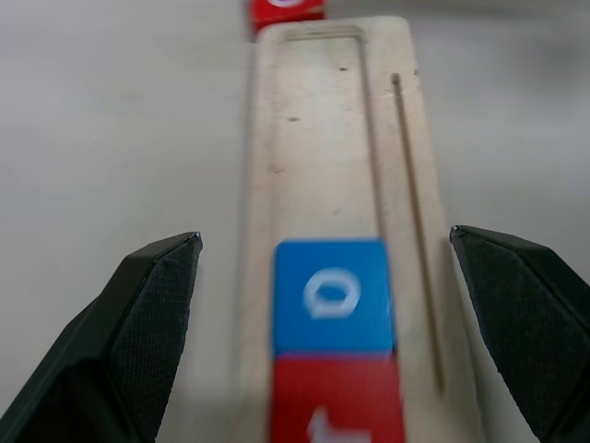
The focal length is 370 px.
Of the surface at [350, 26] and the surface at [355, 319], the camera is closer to the surface at [355, 319].
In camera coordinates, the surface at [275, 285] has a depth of 11 centimetres.
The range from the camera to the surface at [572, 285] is 6 centimetres.
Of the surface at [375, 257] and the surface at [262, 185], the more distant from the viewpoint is the surface at [262, 185].
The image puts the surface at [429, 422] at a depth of 9 centimetres.
